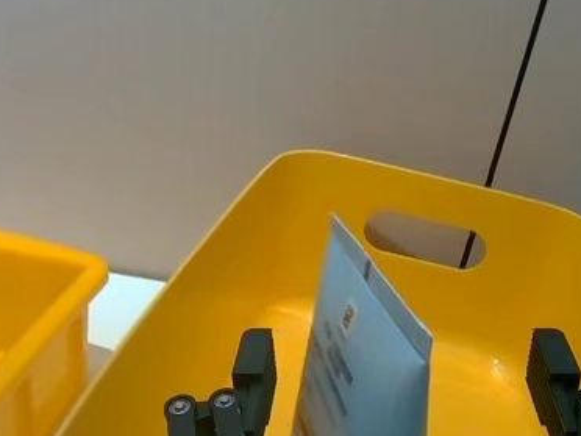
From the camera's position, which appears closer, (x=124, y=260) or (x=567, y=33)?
(x=567, y=33)

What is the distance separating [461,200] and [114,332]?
0.754ft

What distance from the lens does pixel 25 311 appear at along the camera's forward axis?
341 millimetres

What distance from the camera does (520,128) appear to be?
1.231 ft

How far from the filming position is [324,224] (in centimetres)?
39.8

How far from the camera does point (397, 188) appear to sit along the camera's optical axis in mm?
383

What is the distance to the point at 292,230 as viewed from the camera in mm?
398

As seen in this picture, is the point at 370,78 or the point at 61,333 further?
the point at 370,78

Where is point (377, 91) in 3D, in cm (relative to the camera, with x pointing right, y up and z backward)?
(5.4, 7.8, -37.6)

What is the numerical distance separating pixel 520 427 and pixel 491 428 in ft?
0.067

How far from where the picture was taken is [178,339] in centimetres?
25.0

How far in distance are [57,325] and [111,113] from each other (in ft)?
0.547

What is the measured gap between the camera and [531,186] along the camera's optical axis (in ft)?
1.283

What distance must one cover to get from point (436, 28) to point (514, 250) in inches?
5.79

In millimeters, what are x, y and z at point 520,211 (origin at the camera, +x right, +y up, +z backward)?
(145, 4, -373)

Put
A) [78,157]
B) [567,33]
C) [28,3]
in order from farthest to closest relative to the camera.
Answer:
1. [78,157]
2. [28,3]
3. [567,33]

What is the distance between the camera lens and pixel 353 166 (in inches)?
15.07

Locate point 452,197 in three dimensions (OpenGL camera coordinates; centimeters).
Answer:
(10.2, 1.3, -38.0)

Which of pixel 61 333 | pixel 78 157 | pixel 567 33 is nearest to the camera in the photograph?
pixel 61 333

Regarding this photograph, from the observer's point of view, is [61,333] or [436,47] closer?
[61,333]

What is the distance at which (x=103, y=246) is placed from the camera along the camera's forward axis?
445 millimetres

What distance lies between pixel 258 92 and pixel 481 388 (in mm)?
236

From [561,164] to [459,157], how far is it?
0.067 m
